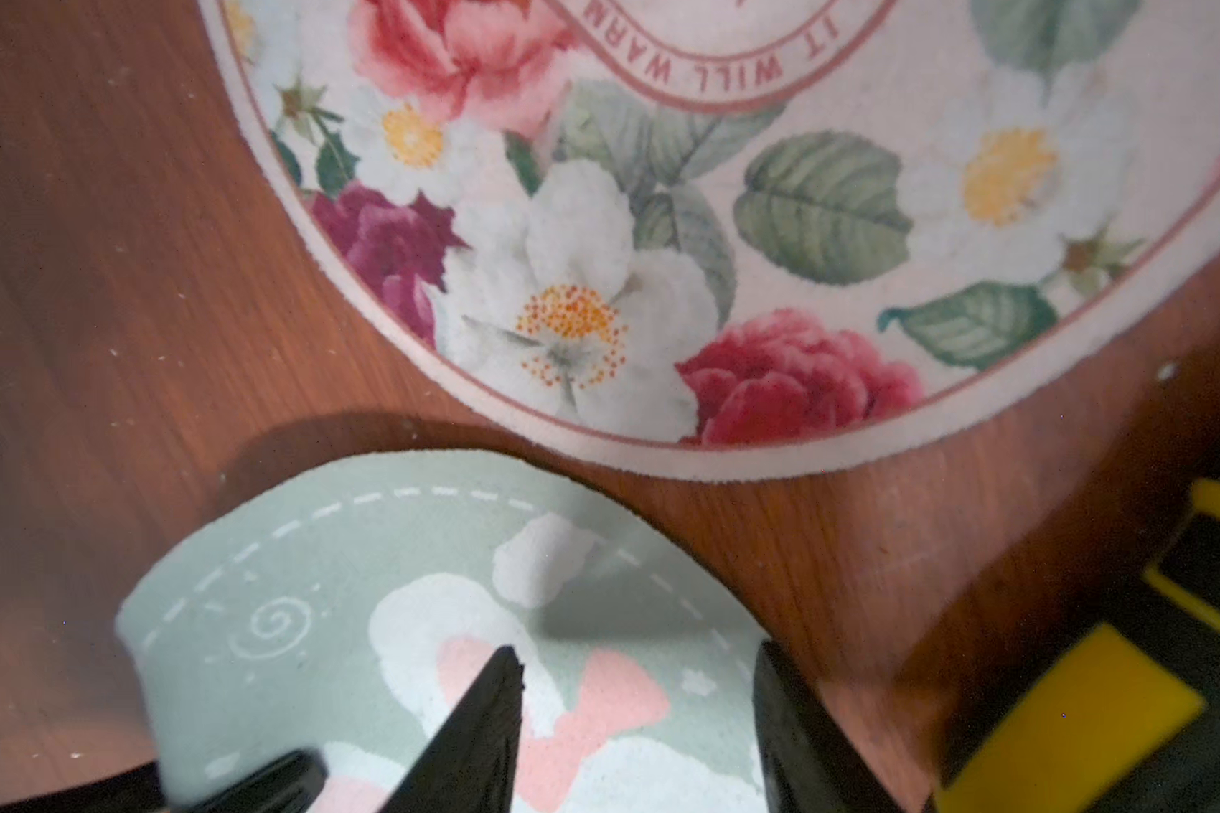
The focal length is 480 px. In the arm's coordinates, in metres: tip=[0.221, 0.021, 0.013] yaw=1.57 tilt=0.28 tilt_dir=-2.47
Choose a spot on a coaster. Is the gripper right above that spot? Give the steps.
Coaster: at (738, 226)
Spot straight below the gripper: (652, 648)
Gap right in the image ≈ 0.014 m
Gap up in the image ≈ 0.079 m
Image right, in the arm's axes = (cos(yaw), sin(yaw)) = (cos(1.57), sin(1.57)) = (0.001, 1.000)
Image up, in the arm's axes = (-sin(yaw), cos(yaw)) = (-1.000, 0.001)
Move = gap right × image right + gap up × image up = 0.014 × (0.001, 1.000) + 0.079 × (-1.000, 0.001) = (-0.079, 0.014) m
Goal = tip + move = (0.221, 0.021) + (-0.079, 0.014) = (0.142, 0.035) m
Length of the move = √((-0.079)² + 0.014²) = 0.080 m
Lined up (within 0.02 m)? 0.080 ≥ 0.02, so no
